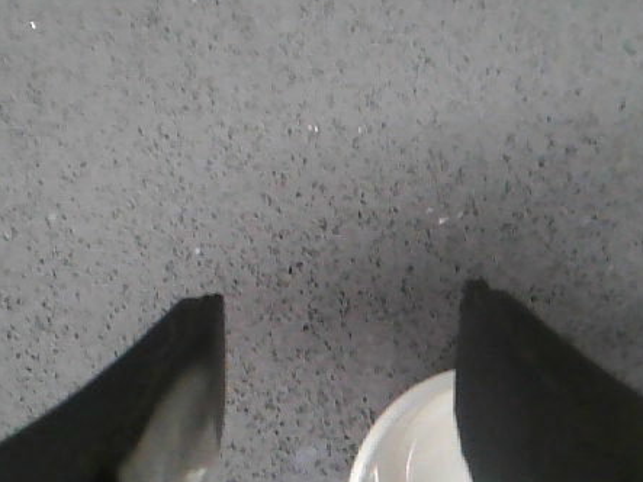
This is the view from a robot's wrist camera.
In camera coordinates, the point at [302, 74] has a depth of thirty-six centimetres.
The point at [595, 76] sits thirty-three centimetres from the camera.
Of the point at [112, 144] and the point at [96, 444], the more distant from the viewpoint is the point at [112, 144].
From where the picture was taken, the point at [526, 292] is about thirty-two centimetres away.
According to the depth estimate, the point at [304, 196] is thirty-five centimetres from the camera.
